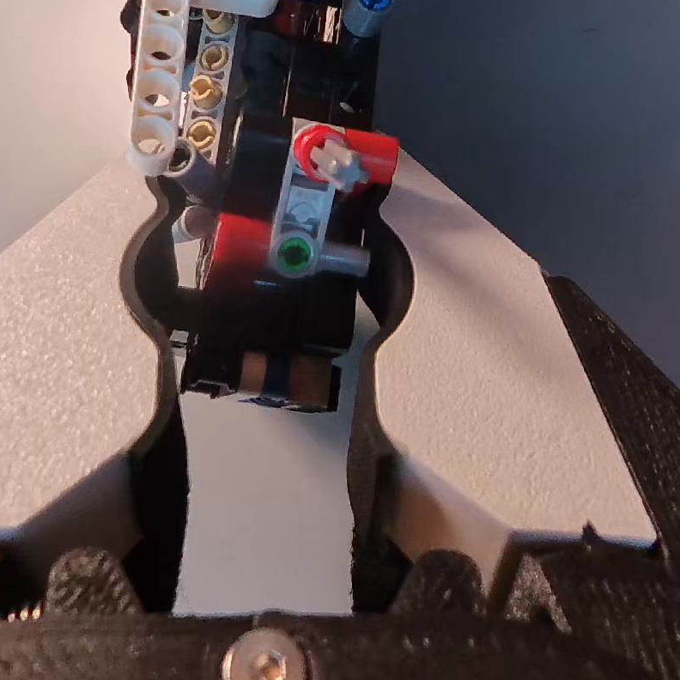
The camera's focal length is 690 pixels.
Estimate the distance between the camera and the spot at pixel [344, 447]. Give it in metres.
Answer: 0.177 metres
How far away does the spot at pixel [197, 402] sit from the point where this was shot (metres)?
Answer: 0.197 metres
camera to the spot at pixel [536, 547] distance pls
Give it in metres.
Answer: 0.070 metres
